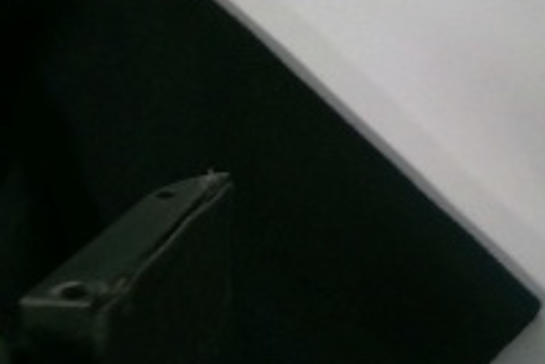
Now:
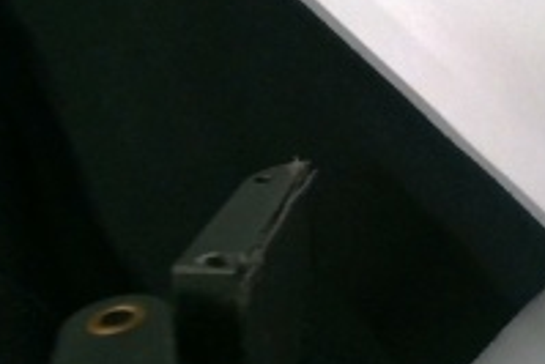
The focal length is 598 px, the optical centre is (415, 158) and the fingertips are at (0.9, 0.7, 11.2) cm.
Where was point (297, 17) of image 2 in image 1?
[298, 95]
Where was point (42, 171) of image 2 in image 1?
[74, 234]
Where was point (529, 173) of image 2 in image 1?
[505, 229]
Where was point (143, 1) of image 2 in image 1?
[166, 83]
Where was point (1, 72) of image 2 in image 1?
[39, 147]
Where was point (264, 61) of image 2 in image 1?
[272, 135]
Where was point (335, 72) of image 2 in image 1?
[335, 144]
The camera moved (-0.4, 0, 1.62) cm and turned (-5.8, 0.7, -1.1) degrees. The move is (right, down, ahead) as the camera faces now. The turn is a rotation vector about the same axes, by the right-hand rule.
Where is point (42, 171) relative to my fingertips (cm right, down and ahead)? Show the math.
Match in image 1: (74, 234)
Lens distortion: small
With the camera's turn undone = (74, 234) rotated by (5.8, -0.7, 1.1) degrees = (66, 167)
Parallax in x = 66 - 42 = 24 px
Pixels from centre = 66 - 415 = -349 px
Depth = (focal length * move right - pixels from centre * move ahead) / parallax = (598 * (-0.4) - (-349) * 1.62) / 24 = (-239.2 - (-565.38)) / 24 = 326.18 / 24 = 13.6 cm
Right of the camera = (x - centre x) * depth / focal length = (42 - 415) * 13.6 / 598 = -8.5 cm
Down from the camera = (y - centre y) * depth / focal length = (171 - 158) * 13.6 / 598 = 0.3 cm
From the fingertips = (right, down, depth) - fingertips = (-8.5, 0.3, 13.6) - (0.9, 0.7, 11.2) = (-9.4, -0.4, 2.4) cm
If I closed now, would that point be between the fingertips? no
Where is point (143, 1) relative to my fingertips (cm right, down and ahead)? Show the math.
Match in image 1: (166, 83)
Lens distortion: small, but the parallax is too slight for a reliable depth
Depth: about 15.2 cm
Right of the camera = (x - centre x) * depth / focal length = (143 - 415) * 15.2 / 598 = -6.9 cm
Down from the camera = (y - centre y) * depth / focal length = (1 - 158) * 15.2 / 598 = -4.0 cm
From the fingertips = (right, down, depth) - fingertips = (-6.9, -4.0, 15.2) - (0.9, 0.7, 11.2) = (-7.8, -4.7, 4.0) cm
If I closed now, would that point be between the fingertips? no
